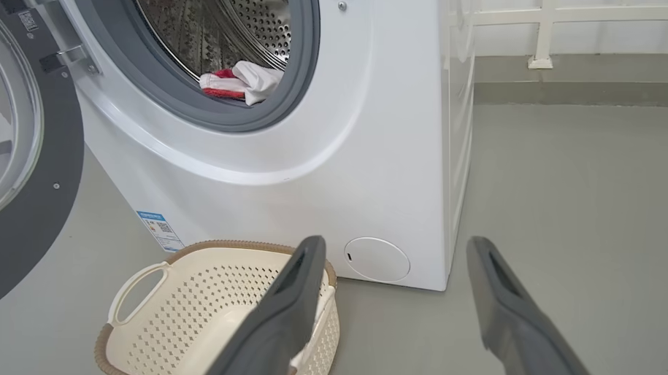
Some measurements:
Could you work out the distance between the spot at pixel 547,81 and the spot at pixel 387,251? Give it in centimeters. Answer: It's about 86.3 cm.
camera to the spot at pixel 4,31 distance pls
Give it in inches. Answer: 18.2 in.
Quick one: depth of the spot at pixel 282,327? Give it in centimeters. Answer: 7.6 cm, roughly.
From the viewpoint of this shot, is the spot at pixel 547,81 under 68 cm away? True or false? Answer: False.
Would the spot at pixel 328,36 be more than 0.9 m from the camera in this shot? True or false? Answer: False.
